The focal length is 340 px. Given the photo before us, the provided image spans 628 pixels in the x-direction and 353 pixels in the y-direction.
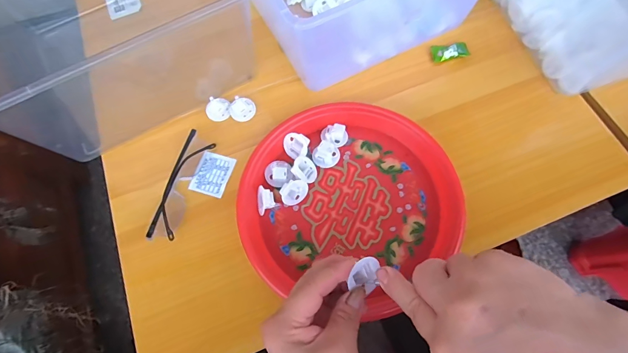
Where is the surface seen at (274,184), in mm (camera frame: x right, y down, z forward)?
(-45, 9, 397)

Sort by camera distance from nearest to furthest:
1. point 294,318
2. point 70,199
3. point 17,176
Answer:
1. point 294,318
2. point 17,176
3. point 70,199

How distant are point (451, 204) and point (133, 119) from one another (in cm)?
40.2

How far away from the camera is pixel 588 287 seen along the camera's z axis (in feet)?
2.734

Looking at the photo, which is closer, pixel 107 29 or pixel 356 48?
pixel 356 48

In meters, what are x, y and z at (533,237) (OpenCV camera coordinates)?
(0.558, 0.155, 0.872)

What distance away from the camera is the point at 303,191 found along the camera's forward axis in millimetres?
391

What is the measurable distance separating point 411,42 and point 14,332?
0.664 metres

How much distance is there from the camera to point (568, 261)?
2.779 feet

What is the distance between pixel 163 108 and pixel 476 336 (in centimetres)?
43.0

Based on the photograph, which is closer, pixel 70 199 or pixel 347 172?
pixel 347 172

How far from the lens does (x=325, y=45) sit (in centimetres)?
45.4

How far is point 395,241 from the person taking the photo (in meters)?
0.374

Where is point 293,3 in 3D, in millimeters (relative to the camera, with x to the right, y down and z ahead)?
(-31, -253, 503)

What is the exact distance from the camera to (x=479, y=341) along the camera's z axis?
7.24 inches

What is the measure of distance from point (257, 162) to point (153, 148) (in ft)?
0.510

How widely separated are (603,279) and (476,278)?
0.887 m

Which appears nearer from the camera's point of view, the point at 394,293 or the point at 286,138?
the point at 394,293

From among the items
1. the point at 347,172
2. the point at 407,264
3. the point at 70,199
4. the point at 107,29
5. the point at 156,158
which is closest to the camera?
the point at 407,264

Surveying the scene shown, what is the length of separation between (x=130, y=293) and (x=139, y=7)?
41.8 centimetres

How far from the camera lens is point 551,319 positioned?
17.9cm

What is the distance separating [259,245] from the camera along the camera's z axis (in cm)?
36.5

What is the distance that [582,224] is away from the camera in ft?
2.832
